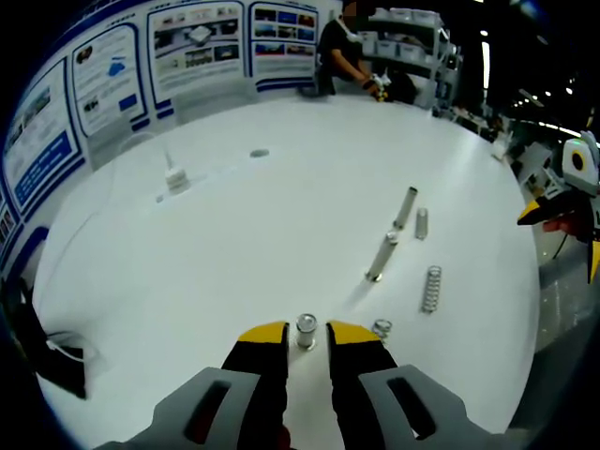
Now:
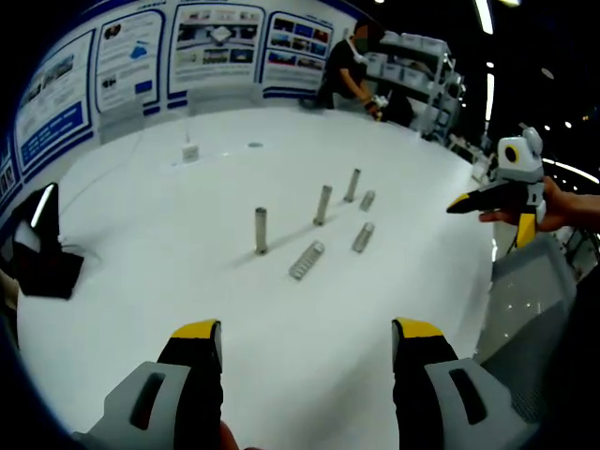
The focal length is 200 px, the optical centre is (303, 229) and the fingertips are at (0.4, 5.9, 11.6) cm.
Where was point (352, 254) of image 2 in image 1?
[423, 317]
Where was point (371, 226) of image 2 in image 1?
[438, 270]
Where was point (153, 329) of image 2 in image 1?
out of view
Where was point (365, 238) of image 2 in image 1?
[433, 289]
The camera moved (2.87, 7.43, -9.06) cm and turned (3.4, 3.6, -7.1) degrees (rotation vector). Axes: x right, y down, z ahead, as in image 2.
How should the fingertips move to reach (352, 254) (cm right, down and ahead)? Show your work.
In image 1: (423, 317)
Lens distortion: too large to triangulate
Estimated depth ~ 24.2 cm
Right of the camera ~ 6.1 cm
Down from the camera ~ 3.1 cm
From the fingertips = (right, down, depth) - fingertips = (6.1, 3.1, 24.2) - (0.4, 5.9, 11.6) = (5.7, -2.8, 12.6) cm
Would the fingertips close on that exact spot? no
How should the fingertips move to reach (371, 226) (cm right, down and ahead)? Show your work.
In image 1: (438, 270)
Lens distortion: too large to triangulate
Estimated depth ~ 26.9 cm
Right of the camera ~ 9.6 cm
Down from the camera ~ -0.5 cm
From the fingertips = (right, down, depth) - fingertips = (9.6, -0.5, 26.9) - (0.4, 5.9, 11.6) = (9.2, -6.4, 15.3) cm
Would the fingertips close on that exact spot? no
